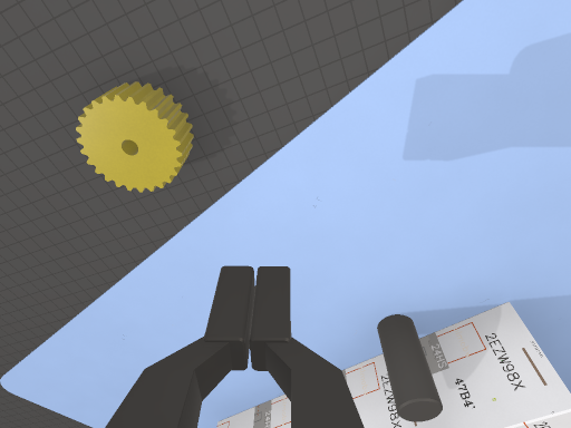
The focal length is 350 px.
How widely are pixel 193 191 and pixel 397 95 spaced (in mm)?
99

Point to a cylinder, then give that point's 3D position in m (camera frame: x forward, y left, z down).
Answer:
[408, 370], at (0.179, -0.064, 0.081)

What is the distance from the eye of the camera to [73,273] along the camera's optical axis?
0.646 feet

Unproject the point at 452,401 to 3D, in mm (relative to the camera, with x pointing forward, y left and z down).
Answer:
(185, -89, 100)

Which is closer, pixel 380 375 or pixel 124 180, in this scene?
pixel 124 180

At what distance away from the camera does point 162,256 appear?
0.614 ft

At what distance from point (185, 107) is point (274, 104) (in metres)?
0.037

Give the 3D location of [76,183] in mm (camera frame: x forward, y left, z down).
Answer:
(163, 98, -14)

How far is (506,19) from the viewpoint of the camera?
12.2 cm

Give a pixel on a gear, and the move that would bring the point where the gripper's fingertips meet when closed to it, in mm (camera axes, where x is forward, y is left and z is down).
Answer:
[138,126], offset (20, 45, -53)

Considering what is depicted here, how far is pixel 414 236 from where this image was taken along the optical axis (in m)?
0.176

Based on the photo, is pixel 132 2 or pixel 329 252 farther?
pixel 329 252

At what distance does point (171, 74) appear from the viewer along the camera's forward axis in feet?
0.443

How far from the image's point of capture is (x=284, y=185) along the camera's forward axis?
161 millimetres

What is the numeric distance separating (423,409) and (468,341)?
5.3 cm

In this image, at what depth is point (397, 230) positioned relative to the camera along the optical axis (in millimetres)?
174

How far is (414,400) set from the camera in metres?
0.167

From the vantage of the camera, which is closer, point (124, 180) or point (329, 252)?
point (124, 180)
